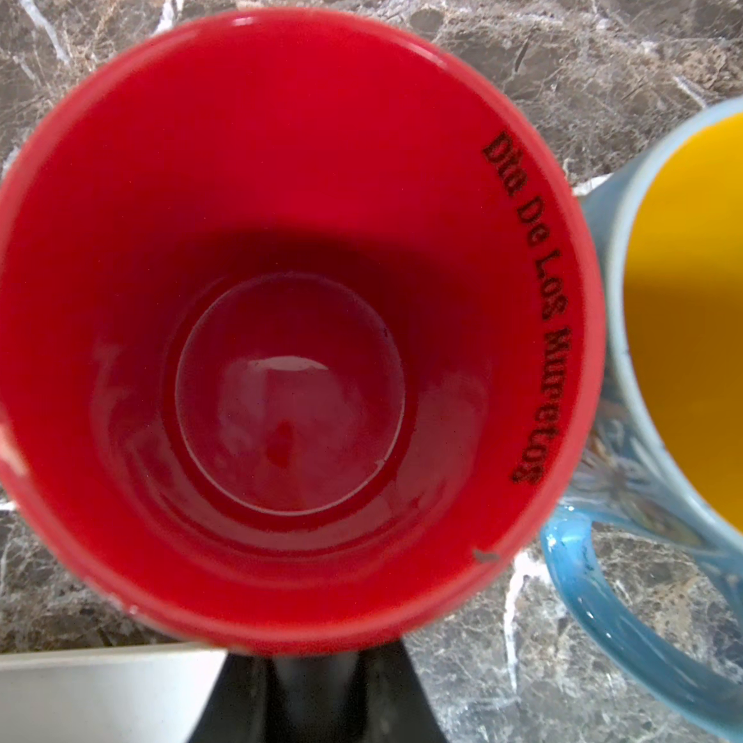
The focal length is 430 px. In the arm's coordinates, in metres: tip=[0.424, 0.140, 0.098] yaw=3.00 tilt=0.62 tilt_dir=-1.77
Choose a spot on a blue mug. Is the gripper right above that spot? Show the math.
Blue mug: pixel (720, 195)
Going straight down, the gripper lands at: (304, 530)
Gap right in the picture: about 0.096 m
Gap up in the picture: about 0.086 m
Picture right, in the arm's axes = (cos(yaw), sin(yaw)) = (cos(3.00), sin(3.00)) = (-0.990, 0.141)
Picture up, in the arm's axes = (-sin(yaw), cos(yaw)) = (-0.141, -0.990)
Move = gap right * picture right + gap up * picture up = 0.096 * (-0.990, 0.141) + 0.086 * (-0.141, -0.990) = (-0.107, -0.072) m
Target = tip + move = (0.424, 0.140) + (-0.107, -0.072) = (0.317, 0.068) m
Length of the move = sqrt((-0.107)^2 + (-0.072)^2) = 0.129 m
Lined up (within 0.02 m)? 0.129 >= 0.02, so no
